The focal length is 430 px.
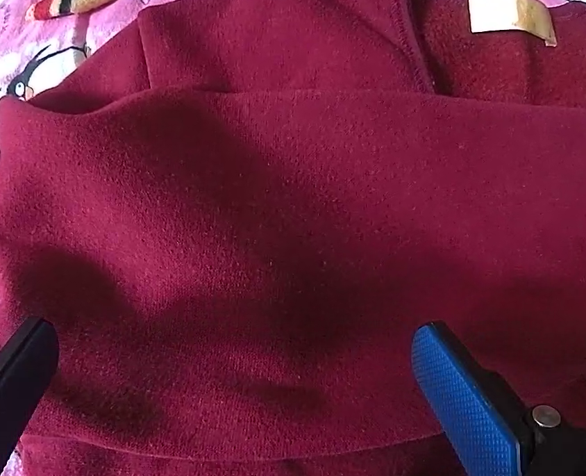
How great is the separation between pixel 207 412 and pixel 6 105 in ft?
0.471

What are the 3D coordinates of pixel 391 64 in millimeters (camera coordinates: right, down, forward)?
(40, -66, 155)

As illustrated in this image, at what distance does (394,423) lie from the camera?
4.44 inches

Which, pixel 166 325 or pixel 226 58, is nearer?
pixel 166 325

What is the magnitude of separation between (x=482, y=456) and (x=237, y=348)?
0.245 ft

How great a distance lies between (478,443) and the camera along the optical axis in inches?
3.10

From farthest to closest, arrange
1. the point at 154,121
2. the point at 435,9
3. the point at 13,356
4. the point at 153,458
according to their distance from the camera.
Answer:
the point at 435,9 > the point at 154,121 > the point at 153,458 > the point at 13,356

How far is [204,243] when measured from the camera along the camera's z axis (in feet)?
0.424

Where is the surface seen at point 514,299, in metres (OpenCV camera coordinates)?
(0.080, 0.023, 0.139)

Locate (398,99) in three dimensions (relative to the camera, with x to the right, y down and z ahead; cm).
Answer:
(4.1, -5.1, 15.2)

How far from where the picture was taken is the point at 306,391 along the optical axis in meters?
0.117

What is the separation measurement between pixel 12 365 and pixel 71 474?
1.98 inches

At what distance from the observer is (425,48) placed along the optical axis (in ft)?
0.523

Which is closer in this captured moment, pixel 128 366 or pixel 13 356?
pixel 13 356

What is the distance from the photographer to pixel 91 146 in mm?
128

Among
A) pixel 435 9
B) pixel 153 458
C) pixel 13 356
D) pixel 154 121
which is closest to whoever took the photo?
pixel 13 356

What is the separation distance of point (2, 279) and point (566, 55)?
0.828 ft

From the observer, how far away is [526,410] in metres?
0.075

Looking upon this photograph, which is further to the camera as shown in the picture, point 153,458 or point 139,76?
point 139,76

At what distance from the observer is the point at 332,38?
15.5 centimetres

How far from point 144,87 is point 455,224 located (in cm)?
13.3

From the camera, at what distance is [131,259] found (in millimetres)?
126
